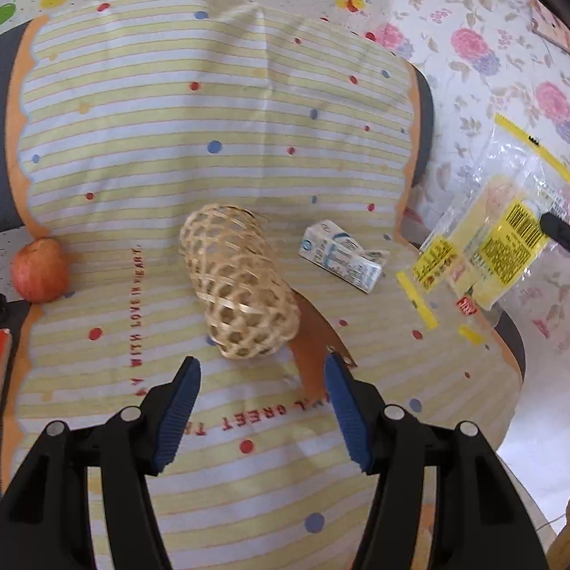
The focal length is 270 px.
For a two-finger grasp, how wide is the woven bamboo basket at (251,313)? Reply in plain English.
Approximately 6.4 cm.

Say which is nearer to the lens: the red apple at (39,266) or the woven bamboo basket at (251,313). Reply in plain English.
Should be the woven bamboo basket.

